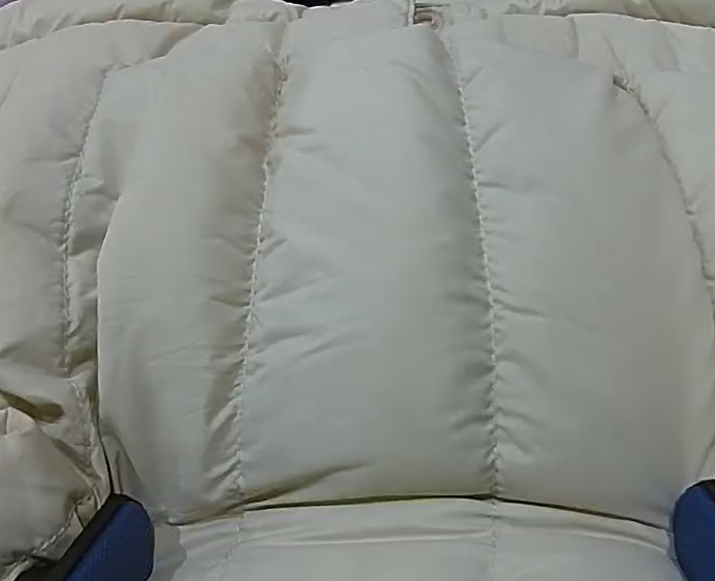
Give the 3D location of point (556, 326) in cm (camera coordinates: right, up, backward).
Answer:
(3.6, -0.6, -11.2)

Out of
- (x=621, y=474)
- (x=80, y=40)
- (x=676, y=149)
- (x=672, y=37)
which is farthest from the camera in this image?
(x=80, y=40)

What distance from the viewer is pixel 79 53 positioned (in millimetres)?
190

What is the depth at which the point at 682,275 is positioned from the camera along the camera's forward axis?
0.118 m

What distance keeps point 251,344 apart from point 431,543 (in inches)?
1.83

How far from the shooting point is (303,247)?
119mm

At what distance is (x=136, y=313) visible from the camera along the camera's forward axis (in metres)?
0.112

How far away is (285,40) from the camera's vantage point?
7.24 inches

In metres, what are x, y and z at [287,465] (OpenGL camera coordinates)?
(-0.012, -0.029, -0.103)

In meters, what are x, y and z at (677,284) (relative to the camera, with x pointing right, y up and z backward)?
(0.064, 0.002, -0.116)

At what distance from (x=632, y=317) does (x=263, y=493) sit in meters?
0.075

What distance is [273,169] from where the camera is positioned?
12.9 cm

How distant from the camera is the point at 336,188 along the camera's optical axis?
0.124 metres

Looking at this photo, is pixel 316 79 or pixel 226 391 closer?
pixel 226 391

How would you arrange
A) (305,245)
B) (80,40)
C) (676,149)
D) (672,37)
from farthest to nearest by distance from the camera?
(80,40) → (672,37) → (676,149) → (305,245)

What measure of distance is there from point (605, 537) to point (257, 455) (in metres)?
0.060

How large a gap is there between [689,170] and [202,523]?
13.1 centimetres

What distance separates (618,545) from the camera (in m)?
0.091

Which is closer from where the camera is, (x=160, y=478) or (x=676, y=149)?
(x=160, y=478)

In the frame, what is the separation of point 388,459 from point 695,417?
0.056 metres

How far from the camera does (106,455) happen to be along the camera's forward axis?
106mm

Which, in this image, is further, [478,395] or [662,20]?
[662,20]
